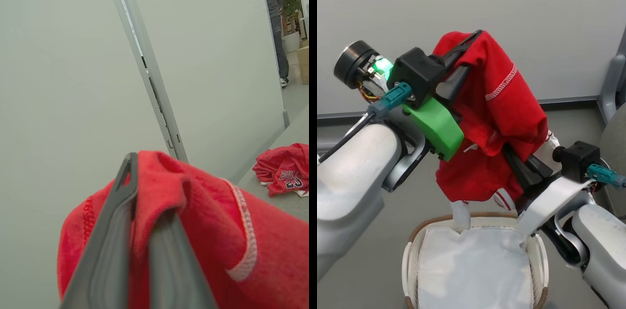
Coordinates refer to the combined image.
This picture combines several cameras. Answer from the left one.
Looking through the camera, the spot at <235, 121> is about 1087 millimeters away.
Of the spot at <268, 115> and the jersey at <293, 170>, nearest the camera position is the jersey at <293, 170>.
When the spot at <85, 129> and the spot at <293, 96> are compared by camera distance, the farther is the spot at <293, 96>.
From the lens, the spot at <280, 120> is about 1417 millimeters away.
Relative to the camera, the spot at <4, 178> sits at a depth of 468 millimeters.
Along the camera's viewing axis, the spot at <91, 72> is 584 millimeters out.
